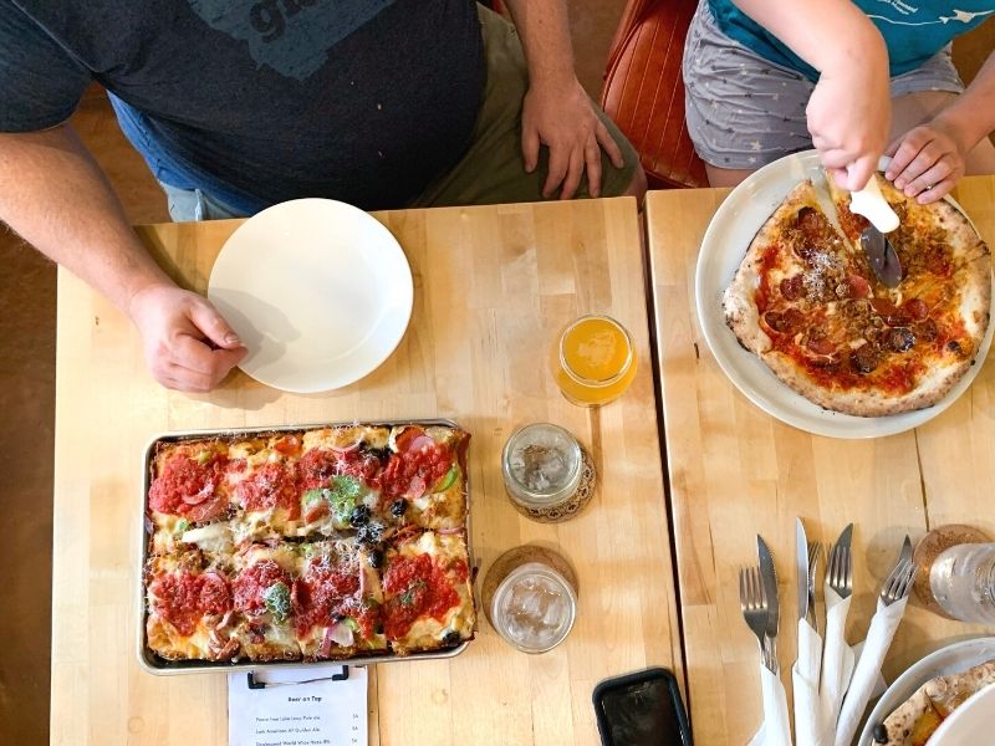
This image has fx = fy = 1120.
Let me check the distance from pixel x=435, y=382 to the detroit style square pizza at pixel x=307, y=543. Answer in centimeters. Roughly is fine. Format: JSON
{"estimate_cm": 21}
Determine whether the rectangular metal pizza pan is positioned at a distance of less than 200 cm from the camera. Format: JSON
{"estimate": true}
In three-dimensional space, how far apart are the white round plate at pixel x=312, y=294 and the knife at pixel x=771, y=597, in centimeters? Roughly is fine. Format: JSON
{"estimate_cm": 56}
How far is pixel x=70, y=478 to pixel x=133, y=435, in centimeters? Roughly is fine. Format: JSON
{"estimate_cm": 8}
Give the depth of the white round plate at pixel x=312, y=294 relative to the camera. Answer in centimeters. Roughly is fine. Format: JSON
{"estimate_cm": 117}
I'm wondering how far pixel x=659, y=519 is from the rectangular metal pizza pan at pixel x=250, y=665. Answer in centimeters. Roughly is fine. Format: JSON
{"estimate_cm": 42}
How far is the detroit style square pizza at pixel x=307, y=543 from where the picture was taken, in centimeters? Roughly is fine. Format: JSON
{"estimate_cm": 108}
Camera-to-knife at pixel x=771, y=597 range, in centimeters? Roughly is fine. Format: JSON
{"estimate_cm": 109}
